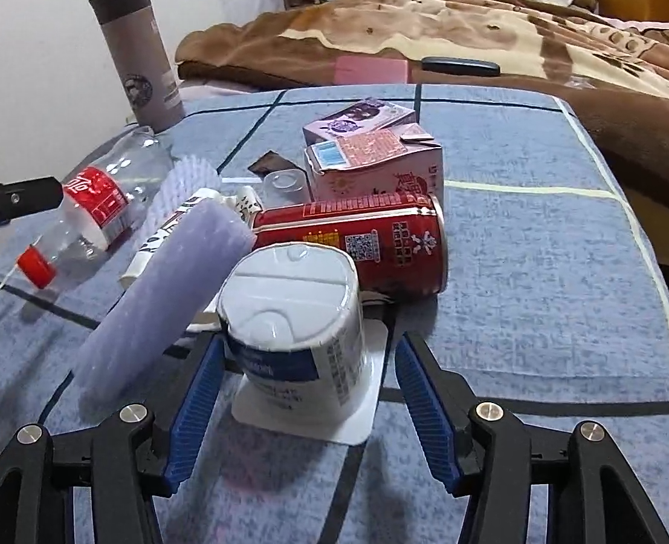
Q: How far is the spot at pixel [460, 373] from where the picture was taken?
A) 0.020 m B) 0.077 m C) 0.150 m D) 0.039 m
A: C
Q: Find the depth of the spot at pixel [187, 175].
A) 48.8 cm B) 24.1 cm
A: B
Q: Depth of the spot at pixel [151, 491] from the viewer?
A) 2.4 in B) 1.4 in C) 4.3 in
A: A
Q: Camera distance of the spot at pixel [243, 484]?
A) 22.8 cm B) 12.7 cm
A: B
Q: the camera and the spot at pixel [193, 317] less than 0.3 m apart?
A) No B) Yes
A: B
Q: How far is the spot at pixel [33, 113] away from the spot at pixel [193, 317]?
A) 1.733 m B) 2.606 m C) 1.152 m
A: C
